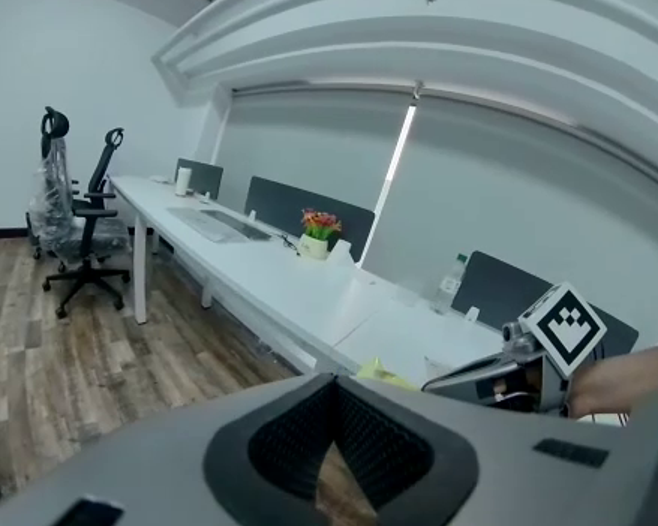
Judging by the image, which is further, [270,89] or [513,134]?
[270,89]

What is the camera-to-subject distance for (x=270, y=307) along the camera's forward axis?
1.503 ft

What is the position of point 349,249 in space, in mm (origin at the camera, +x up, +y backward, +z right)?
(59, -974, 91)

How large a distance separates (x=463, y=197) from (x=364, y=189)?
53.3cm

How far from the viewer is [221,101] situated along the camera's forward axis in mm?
1807

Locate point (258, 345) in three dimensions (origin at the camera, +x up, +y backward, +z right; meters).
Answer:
(-0.541, -1.400, -0.463)

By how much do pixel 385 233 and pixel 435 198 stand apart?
31.6cm

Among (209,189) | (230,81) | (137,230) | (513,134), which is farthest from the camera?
(230,81)

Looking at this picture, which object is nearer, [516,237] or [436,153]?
[516,237]

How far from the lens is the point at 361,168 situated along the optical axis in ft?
4.115

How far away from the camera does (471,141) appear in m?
0.942

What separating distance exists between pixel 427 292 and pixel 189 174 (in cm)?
165.5

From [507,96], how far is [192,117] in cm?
264.4

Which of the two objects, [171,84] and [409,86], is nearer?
[409,86]

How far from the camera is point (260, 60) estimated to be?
1.414 meters

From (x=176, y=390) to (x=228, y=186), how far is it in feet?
5.469

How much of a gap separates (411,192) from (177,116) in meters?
2.795

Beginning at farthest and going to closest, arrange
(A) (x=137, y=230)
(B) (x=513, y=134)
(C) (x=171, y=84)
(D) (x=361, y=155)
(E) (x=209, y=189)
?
(C) (x=171, y=84), (E) (x=209, y=189), (D) (x=361, y=155), (A) (x=137, y=230), (B) (x=513, y=134)

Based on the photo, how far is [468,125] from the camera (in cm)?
94.0

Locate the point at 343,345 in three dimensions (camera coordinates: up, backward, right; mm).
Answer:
(-154, -406, 28)

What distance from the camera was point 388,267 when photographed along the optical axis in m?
1.209

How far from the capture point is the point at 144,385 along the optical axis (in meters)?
0.805

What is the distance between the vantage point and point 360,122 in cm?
123.9
